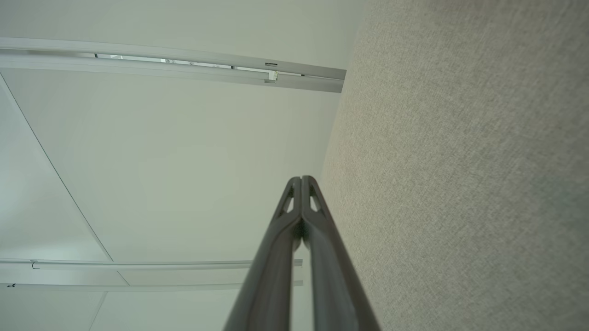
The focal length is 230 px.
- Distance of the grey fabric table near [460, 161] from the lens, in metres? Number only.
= 0.155
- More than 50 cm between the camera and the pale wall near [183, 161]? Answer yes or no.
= yes
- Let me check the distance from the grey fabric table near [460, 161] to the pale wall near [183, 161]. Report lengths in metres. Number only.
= 0.751
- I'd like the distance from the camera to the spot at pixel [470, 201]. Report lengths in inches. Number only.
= 5.8
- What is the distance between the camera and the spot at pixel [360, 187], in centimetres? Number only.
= 30.0
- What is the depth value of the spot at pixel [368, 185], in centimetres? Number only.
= 28.0
